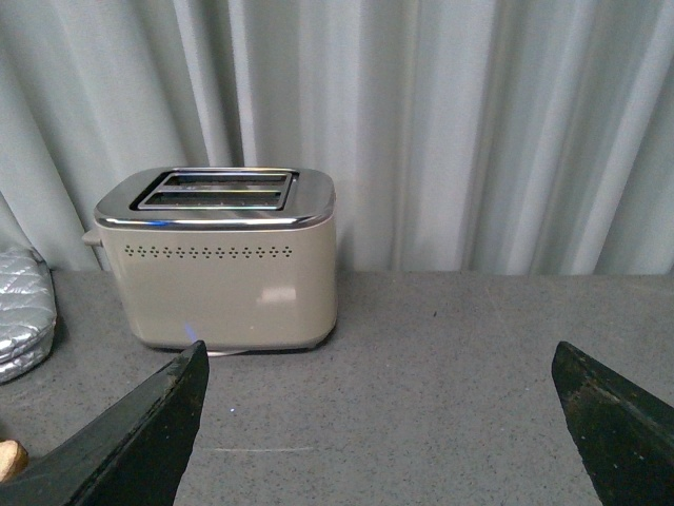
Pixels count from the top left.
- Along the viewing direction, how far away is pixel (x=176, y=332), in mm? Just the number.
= 479
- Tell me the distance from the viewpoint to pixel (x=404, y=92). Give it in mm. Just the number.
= 562
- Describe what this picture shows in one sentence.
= A cream toaster with a metallic top sits on a grey speckled surface in front of a pale curtain, with two dark gripper fingers in the foreground and a quilted silver item at the left edge.
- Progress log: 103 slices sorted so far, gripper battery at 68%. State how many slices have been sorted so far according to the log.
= So far, 103 slices have been sorted.
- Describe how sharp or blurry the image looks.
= Mostly sharp and clear
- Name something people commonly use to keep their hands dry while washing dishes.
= Rubber gloves
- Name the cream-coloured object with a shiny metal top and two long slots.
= A toaster
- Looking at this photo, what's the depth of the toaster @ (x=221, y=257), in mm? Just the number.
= 423
